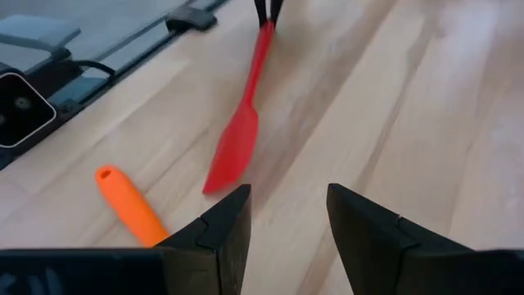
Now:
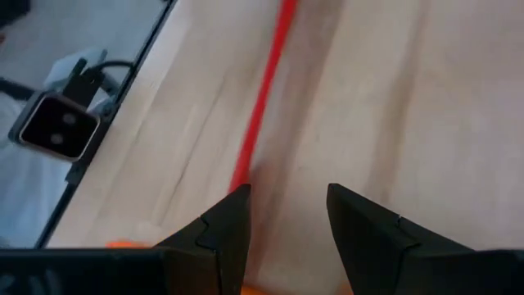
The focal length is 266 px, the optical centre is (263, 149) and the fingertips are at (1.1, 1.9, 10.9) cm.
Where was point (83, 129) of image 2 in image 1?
[32, 119]
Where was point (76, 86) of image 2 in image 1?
[47, 73]
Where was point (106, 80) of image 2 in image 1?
[80, 77]
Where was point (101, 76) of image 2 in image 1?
[78, 71]
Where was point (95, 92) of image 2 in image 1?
[63, 85]
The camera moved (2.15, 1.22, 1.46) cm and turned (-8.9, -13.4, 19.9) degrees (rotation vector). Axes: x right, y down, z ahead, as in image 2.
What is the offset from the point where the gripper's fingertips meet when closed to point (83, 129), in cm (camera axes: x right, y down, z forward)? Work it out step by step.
Same point in image 1: (32, 119)
Lens distortion: small
With the camera's turn undone = (32, 119) rotated by (8.9, 13.4, -19.9) degrees = (119, 145)
Shift in x = 119 - 83 = 36 px
Pixels from centre = 119 - 263 = -144 px
Depth = (focal length * move right - pixels from centre * move ahead) / shift = (266 * 2.15 - (-144) * 1.46) / 36 = (571.9 - (-210.24)) / 36 = 782.14 / 36 = 21.7 cm
Right of the camera = (x - centre x) * depth / focal length = (83 - 263) * 21.7 / 266 = -14.7 cm
Down from the camera = (y - centre y) * depth / focal length = (129 - 149) * 21.7 / 266 = -1.6 cm
Offset = (right, down, depth) - fingertips = (-14.7, -1.6, 21.7) - (1.1, 1.9, 10.9) = (-15.8, -3.5, 10.8) cm
Between the fingers? no
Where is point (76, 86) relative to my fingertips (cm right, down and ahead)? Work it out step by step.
Same point in image 1: (47, 73)
Lens distortion: small
With the camera's turn undone = (47, 73) rotated by (8.9, 13.4, -19.9) degrees = (112, 103)
Shift in x = 112 - 76 = 36 px
Pixels from centre = 112 - 263 = -151 px
Depth = (focal length * move right - pixels from centre * move ahead) / shift = (266 * 2.15 - (-151) * 1.46) / 36 = (571.9 - (-220.46)) / 36 = 792.36 / 36 = 22.0 cm
Right of the camera ≈ -15.7 cm
Down from the camera ≈ -5.3 cm
Offset = (right, down, depth) - fingertips = (-15.7, -5.3, 22.0) - (1.1, 1.9, 10.9) = (-16.8, -7.2, 11.1) cm
Between the fingers? no
